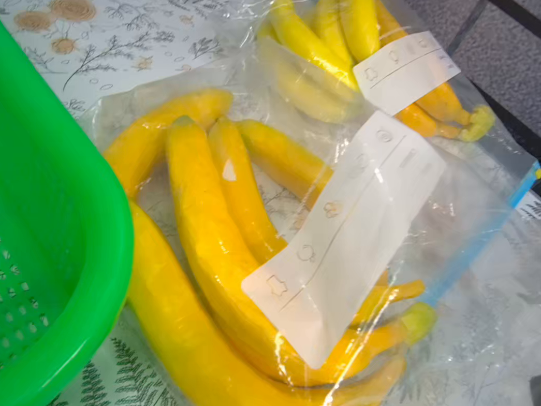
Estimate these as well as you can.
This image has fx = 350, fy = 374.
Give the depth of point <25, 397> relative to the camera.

It's roughly 9.6 cm from the lens.

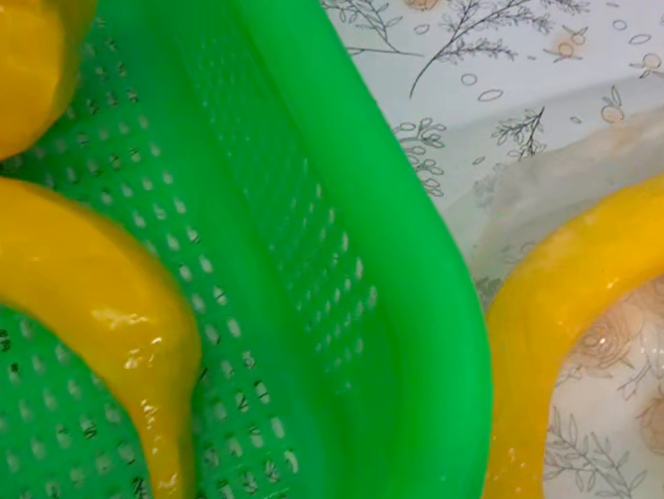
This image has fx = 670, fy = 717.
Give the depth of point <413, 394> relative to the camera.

It's roughly 13.1 cm from the lens.

